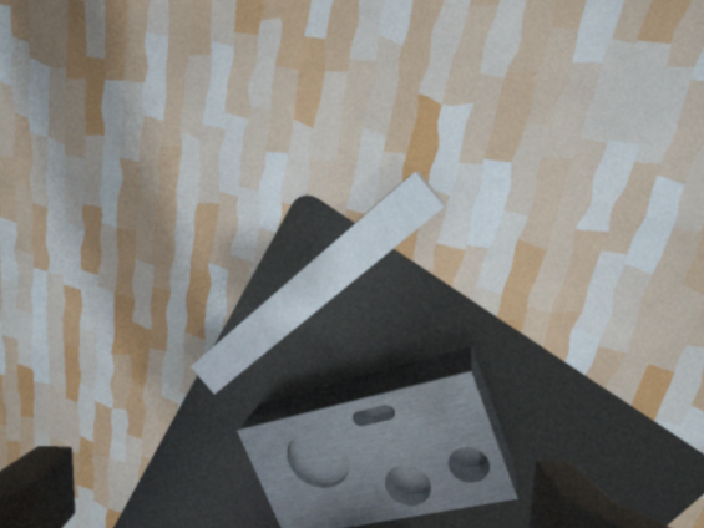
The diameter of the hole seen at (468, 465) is 2 cm.
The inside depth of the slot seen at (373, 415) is 1 cm.
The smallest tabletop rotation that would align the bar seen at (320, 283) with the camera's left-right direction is 41°.
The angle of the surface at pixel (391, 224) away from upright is 90°.
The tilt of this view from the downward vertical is 18°.
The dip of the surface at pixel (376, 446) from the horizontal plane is 0°.
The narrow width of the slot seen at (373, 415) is 1 cm.
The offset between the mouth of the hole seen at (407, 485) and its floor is 1 cm.
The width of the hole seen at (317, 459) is 4 cm.
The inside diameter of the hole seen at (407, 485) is 3 cm.
